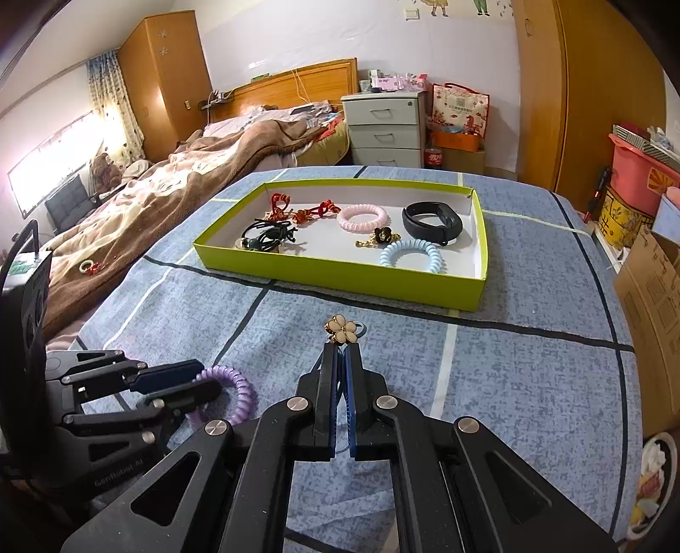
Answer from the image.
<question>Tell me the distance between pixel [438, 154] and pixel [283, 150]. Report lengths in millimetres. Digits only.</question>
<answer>896</answer>
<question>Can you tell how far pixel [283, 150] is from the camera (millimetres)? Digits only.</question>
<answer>897</answer>
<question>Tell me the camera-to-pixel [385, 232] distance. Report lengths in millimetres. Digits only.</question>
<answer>233</answer>
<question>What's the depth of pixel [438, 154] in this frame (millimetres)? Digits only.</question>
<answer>1275</answer>
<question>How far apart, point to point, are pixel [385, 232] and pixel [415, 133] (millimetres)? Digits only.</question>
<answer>1178</answer>
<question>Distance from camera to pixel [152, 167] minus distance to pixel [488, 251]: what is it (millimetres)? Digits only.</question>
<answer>1204</answer>
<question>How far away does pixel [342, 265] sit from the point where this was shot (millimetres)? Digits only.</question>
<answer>185</answer>
